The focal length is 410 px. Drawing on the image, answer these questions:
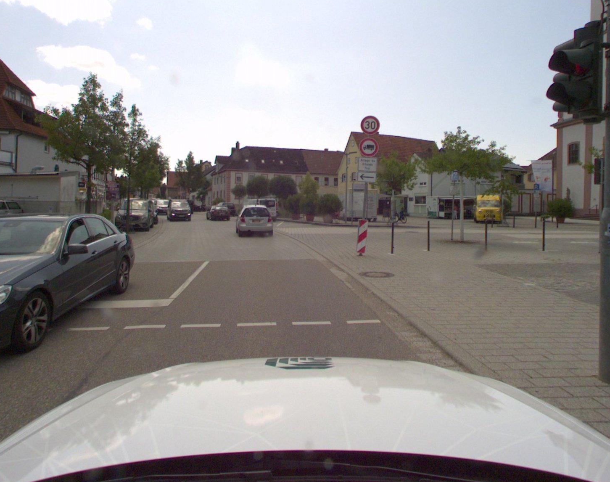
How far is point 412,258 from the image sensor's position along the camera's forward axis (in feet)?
38.2

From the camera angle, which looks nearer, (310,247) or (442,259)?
(442,259)

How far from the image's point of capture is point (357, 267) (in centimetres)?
997

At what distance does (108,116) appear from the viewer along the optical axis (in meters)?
15.1

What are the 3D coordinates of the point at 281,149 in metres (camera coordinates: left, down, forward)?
(4.48, -16.86, 74.69)

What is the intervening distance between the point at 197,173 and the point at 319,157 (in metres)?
23.0

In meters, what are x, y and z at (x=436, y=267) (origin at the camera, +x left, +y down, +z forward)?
(-3.11, 0.60, 9.91)

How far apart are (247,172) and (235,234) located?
49331 millimetres

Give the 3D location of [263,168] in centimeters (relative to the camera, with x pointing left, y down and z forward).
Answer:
(738, -1260, 7064)

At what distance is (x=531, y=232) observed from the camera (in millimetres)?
24210

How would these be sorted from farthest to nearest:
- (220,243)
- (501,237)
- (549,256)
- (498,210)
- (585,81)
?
(498,210), (501,237), (220,243), (549,256), (585,81)

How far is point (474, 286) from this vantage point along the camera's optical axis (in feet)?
25.1

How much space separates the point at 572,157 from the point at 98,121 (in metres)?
52.2

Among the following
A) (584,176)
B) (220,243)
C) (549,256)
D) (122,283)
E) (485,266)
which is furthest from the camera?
(584,176)

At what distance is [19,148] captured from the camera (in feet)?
111

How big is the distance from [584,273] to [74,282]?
9.91 meters

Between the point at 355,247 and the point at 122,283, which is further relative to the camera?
the point at 355,247

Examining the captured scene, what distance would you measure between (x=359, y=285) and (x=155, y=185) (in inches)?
962

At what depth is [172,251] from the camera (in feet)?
46.2

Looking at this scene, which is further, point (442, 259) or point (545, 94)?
point (442, 259)

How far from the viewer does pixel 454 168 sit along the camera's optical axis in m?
16.1

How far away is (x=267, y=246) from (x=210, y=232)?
9.05 m

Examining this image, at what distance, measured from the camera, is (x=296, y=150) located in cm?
7550
